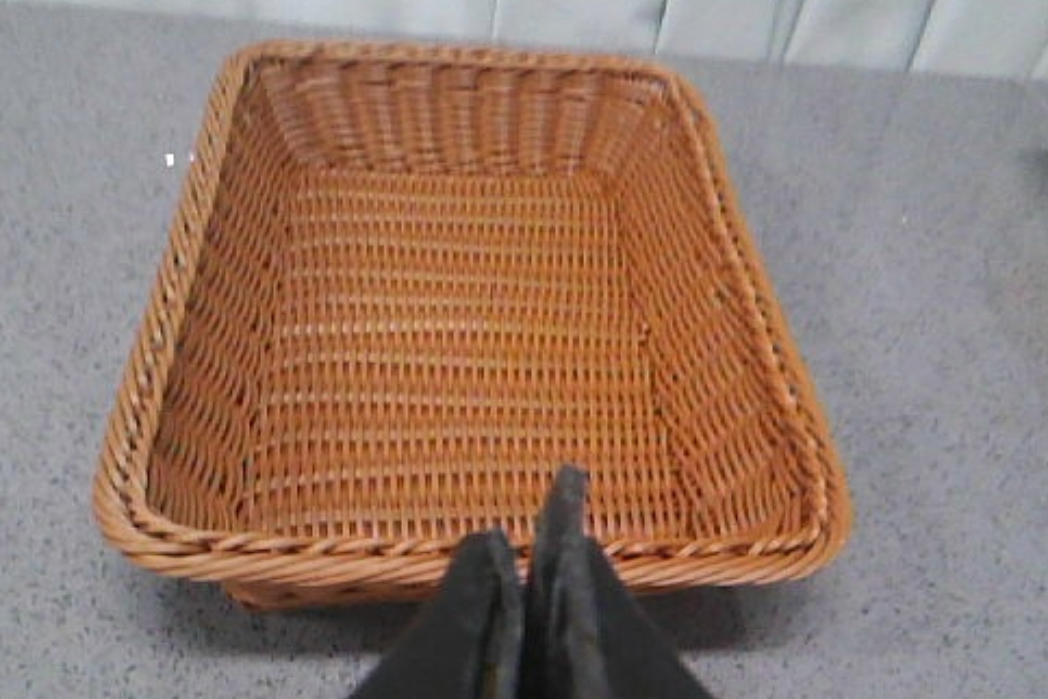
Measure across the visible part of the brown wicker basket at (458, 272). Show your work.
Physical span ≈ 24.4 cm
Edges: (139, 330), (774, 303)
Span in the image = √((774 − 139)² + (330 − 303)²) = 636 px
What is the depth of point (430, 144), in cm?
57.6
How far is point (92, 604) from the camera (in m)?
0.372
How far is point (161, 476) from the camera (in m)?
0.346
